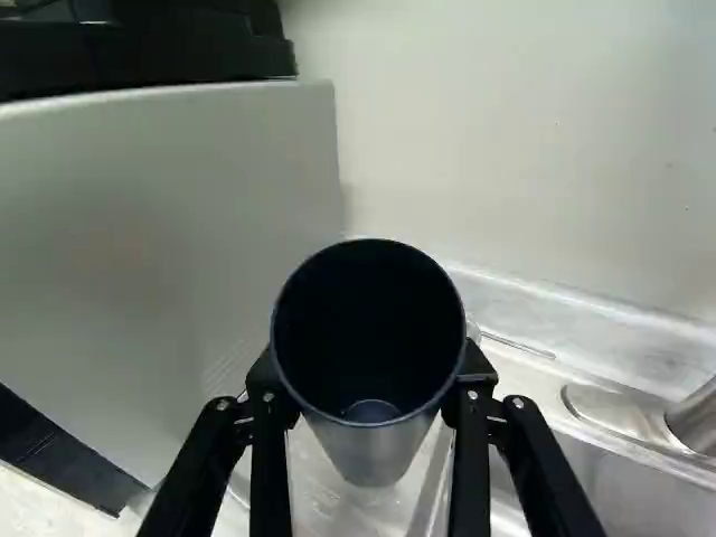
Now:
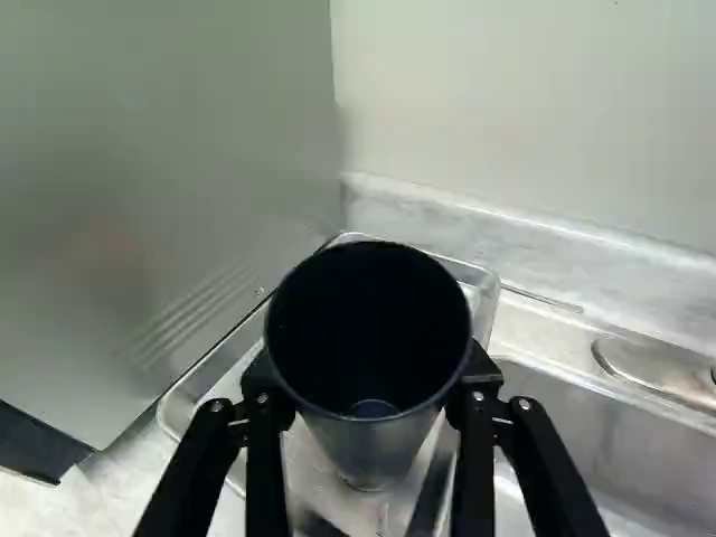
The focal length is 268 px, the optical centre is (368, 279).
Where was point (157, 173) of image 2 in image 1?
[213, 268]
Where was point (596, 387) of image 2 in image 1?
[568, 429]
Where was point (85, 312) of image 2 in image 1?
[155, 375]
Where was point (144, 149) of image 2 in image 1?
[207, 254]
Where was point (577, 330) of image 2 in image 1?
[550, 376]
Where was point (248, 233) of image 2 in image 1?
[272, 299]
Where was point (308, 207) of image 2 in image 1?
hidden
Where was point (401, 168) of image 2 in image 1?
[396, 232]
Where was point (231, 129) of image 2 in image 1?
[265, 228]
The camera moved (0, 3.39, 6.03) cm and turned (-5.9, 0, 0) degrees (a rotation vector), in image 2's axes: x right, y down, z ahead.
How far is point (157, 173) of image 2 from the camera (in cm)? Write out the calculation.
In image 1: (213, 268)
Lens distortion: small
Without the rotation = (213, 268) rotated by (5.9, 0, 0) degrees = (212, 240)
Shift in y = 240 - 173 = 67 px
Pixels from centre = 240 - 279 = -39 px
Depth = (focal length * move down - pixels from centre * move ahead) / shift = (268 * 3.39 - (-39) * 6.03) / 67 = (908.52 - (-235.17)) / 67 = 1143.69 / 67 = 17.1 cm
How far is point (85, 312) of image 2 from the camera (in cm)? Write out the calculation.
In image 1: (155, 375)
Lens distortion: small
Without the rotation = (155, 375) rotated by (5.9, 0, 0) degrees = (162, 345)
Shift in x = 162 - 85 = 77 px
Pixels from centre = 162 - 368 = -206 px
Depth = (focal length * move right - pixels from centre * move ahead) / shift = (268 * 0 - (-206) * 6.03) / 77 = (0 - (-1242.18)) / 77 = 1242.18 / 77 = 16.1 cm
